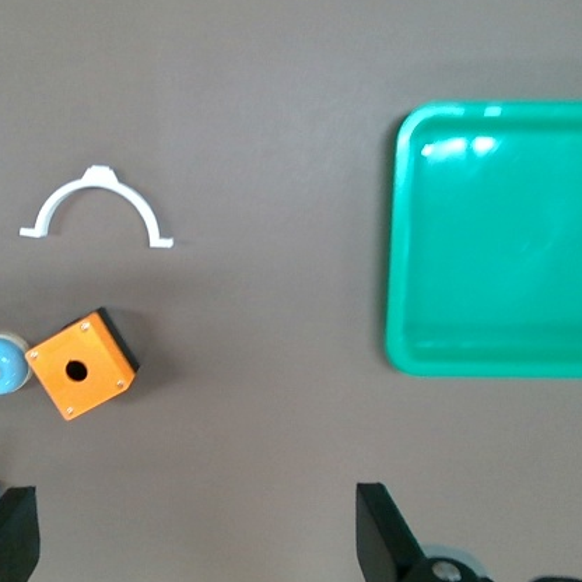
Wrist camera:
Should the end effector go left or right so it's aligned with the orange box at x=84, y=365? left
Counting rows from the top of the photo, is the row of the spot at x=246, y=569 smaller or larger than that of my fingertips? larger
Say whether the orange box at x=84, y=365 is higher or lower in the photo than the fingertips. higher
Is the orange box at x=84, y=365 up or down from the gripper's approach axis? down
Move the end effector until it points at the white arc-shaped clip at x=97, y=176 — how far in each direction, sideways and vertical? 11.8 cm left / 13.4 cm up
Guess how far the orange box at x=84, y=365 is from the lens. about 52.3 cm
